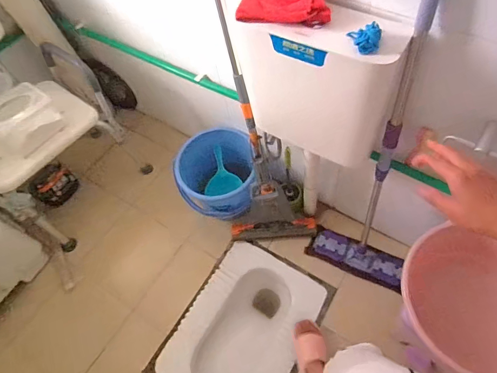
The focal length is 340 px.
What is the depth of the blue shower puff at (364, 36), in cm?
59.1
